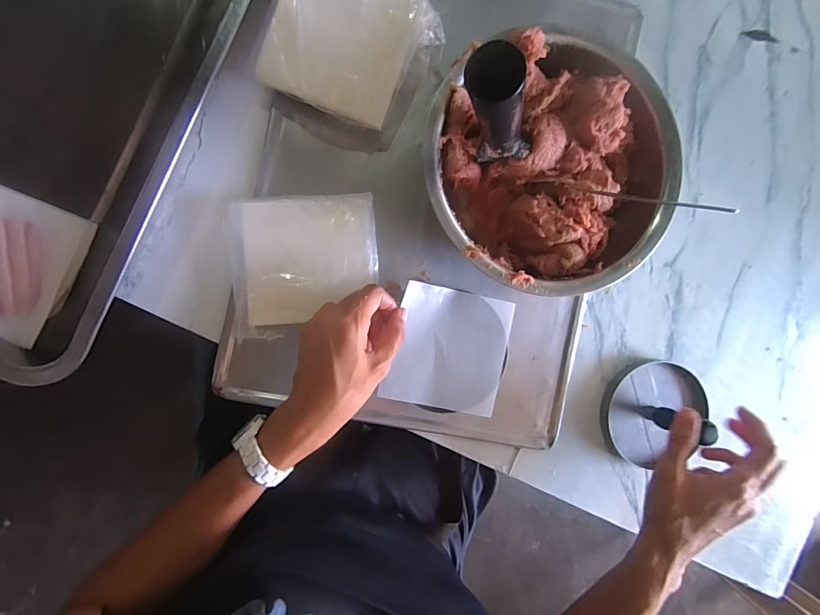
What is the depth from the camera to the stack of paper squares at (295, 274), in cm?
35.6
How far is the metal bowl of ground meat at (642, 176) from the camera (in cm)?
34.2
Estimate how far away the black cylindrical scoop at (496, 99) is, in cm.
27.5
